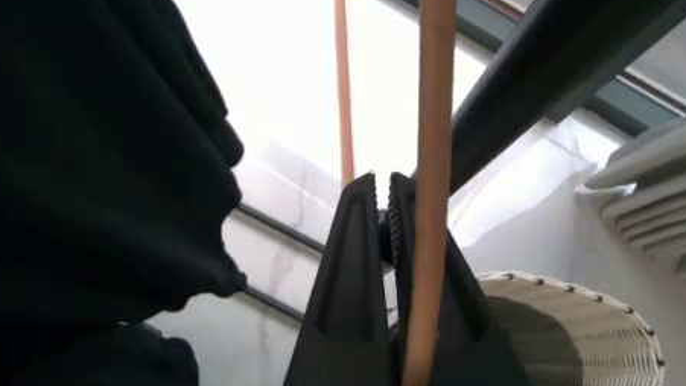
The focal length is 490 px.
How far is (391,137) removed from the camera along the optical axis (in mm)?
1117

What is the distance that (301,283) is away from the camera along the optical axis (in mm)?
1034

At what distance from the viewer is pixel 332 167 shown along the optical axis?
1.107 meters

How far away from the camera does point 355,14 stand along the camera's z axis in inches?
46.44

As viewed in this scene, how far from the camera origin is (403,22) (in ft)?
3.900

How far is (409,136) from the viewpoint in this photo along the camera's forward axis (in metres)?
1.137

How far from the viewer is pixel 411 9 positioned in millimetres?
1198
